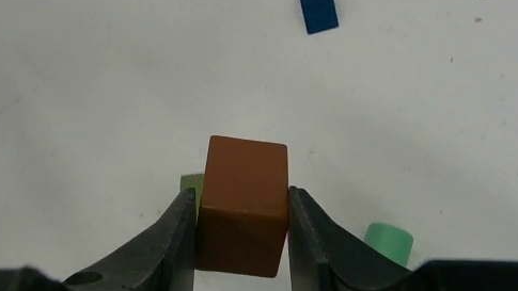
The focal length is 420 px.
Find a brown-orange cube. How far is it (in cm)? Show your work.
Position in the image: (244, 204)
Opposite edges: (236, 273), (253, 141)
Apparent span = sqrt((253 - 236)^2 + (273 - 141)^2) = 133 px
True span: about 4.6 cm
Depth = focal length * true span / apparent span = 420 * 4.6 / 133 = 14.5 cm
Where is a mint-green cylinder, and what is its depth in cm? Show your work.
Position in the image: (390, 242)
Opposite edges: (367, 230), (410, 251)
Apparent span = sqrt((410 - 367)^2 + (251 - 230)^2) = 48 px
True span: about 2.9 cm
Depth = focal length * true span / apparent span = 420 * 2.9 / 48 = 25.4 cm
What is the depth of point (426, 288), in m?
0.041
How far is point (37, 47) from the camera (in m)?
0.484
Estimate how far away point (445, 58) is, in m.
0.348
